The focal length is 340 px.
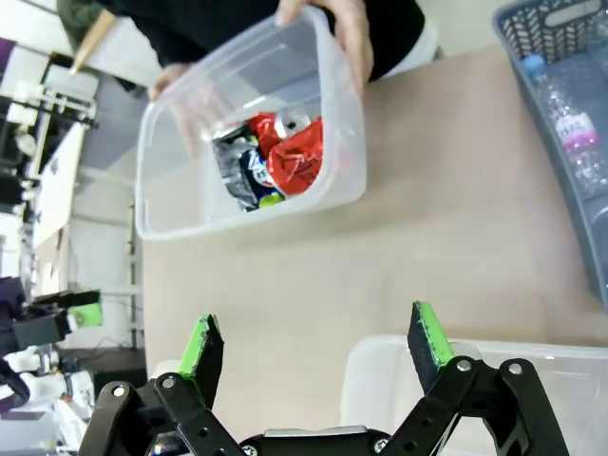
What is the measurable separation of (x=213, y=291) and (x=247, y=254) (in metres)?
0.11

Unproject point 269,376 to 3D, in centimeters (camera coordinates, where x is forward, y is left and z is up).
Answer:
(52.4, 5.7, -23.0)

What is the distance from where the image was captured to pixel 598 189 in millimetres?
279

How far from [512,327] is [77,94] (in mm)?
4470

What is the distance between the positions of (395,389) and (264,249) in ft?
0.98

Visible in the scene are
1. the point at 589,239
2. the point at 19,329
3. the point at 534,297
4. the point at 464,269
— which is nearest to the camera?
the point at 589,239

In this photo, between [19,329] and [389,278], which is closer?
[19,329]

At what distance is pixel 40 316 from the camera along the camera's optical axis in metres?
0.28

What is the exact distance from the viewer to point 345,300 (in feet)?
1.51

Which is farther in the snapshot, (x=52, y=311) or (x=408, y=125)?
(x=408, y=125)

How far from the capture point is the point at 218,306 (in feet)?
2.02

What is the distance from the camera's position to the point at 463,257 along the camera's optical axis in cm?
37.3

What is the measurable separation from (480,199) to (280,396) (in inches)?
16.11

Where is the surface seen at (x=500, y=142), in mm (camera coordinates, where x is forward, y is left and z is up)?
(357, -235, 111)

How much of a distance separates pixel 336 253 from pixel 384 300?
0.316 feet

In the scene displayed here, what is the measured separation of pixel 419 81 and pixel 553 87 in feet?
0.61

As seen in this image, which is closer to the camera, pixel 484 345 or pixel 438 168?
pixel 484 345

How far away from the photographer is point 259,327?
548 mm

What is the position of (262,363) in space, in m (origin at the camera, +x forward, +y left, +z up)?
(0.536, 0.069, -0.211)

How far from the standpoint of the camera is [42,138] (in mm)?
2912

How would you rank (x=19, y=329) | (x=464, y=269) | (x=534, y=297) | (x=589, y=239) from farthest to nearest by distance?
(x=464, y=269), (x=534, y=297), (x=19, y=329), (x=589, y=239)

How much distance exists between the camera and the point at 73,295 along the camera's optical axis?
0.34 metres

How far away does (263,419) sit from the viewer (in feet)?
1.71
